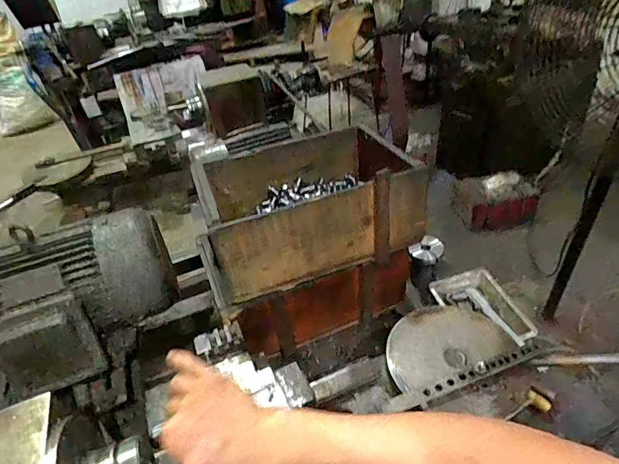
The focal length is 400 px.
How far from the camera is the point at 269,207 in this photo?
80.0 cm

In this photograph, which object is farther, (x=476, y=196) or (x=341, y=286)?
(x=476, y=196)

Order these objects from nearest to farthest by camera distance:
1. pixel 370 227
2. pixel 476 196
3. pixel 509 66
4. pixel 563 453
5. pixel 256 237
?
1. pixel 563 453
2. pixel 256 237
3. pixel 370 227
4. pixel 509 66
5. pixel 476 196

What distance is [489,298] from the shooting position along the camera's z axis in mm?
810

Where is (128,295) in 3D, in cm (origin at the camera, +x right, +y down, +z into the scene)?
(-28.9, 10.2, 64.1)

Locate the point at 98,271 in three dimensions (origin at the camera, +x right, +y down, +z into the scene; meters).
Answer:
(-0.329, 0.061, 0.623)

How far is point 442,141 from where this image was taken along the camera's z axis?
2524mm

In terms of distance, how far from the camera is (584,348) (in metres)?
1.540

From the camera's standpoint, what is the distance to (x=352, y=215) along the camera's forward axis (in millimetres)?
634

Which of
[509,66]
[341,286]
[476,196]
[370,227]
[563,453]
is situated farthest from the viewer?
[476,196]

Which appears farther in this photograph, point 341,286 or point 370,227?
point 341,286

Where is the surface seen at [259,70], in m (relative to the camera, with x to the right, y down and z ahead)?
(-0.163, -0.531, 1.314)

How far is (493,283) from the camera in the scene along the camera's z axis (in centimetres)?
80.3

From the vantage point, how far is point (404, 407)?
1.657 feet

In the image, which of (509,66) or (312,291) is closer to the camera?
(312,291)

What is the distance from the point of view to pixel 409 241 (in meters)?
0.711

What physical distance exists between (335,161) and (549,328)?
1.285m

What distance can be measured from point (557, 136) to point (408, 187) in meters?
1.410

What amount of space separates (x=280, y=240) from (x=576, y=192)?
162.6 cm

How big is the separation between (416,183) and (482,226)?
1765mm

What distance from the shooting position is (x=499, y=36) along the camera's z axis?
1949 millimetres

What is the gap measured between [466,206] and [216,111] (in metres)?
1.573

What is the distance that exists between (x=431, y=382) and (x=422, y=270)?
1.098 ft
